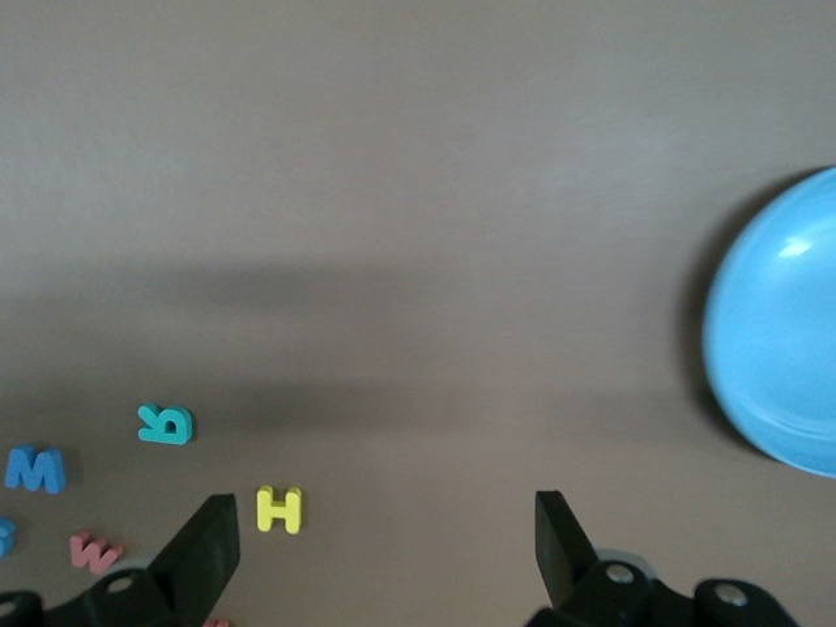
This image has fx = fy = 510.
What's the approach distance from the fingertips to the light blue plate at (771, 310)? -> 158 millimetres
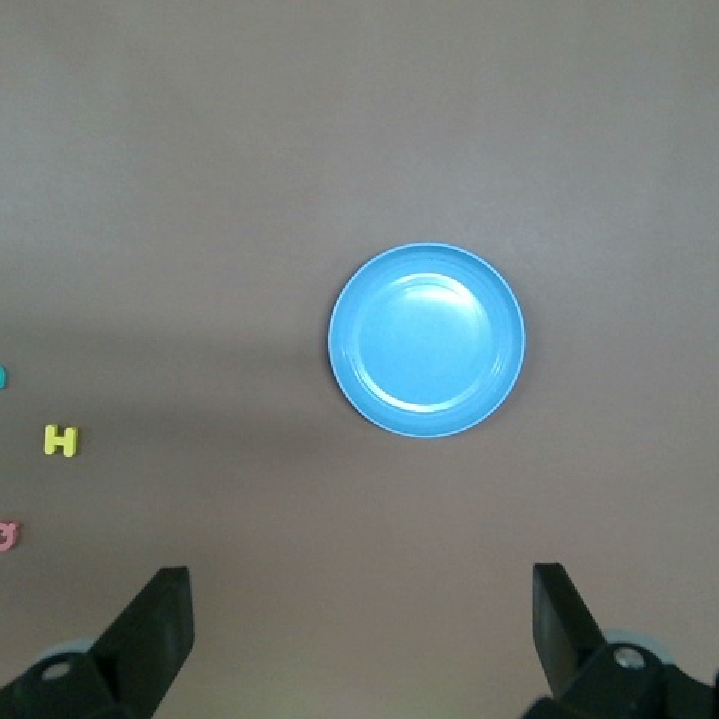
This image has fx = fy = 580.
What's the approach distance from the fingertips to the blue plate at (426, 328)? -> 443 millimetres
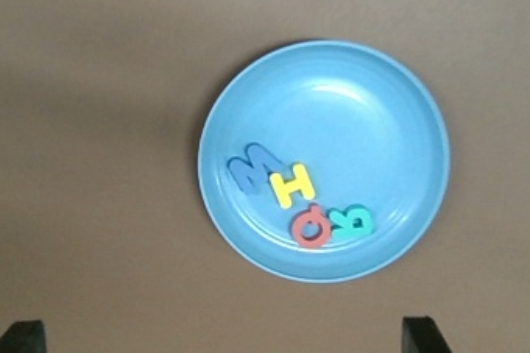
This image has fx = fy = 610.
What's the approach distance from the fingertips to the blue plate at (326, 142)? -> 325 millimetres
